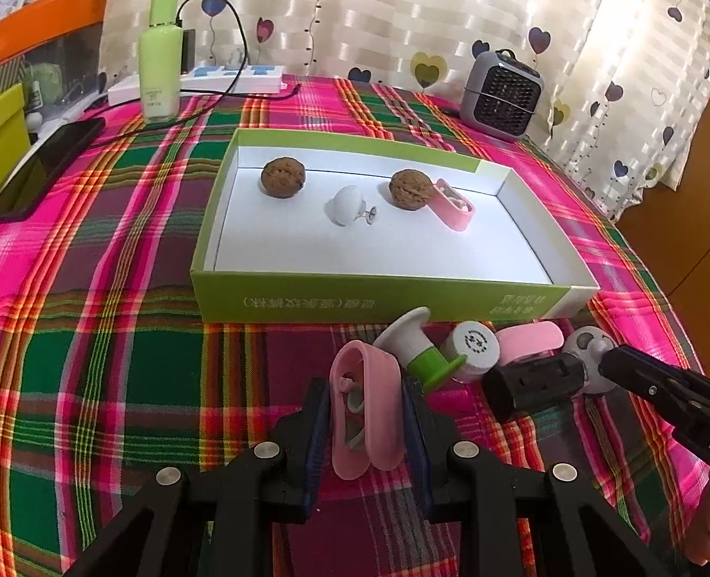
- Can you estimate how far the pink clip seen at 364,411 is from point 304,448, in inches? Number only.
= 1.1
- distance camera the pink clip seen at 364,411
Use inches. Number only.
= 4.0
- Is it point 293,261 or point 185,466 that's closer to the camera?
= point 185,466
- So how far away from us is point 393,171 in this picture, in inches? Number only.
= 10.1
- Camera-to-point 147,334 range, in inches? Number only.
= 5.3
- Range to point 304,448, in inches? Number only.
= 3.1
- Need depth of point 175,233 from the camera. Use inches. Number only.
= 7.1
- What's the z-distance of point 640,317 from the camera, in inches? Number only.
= 9.2
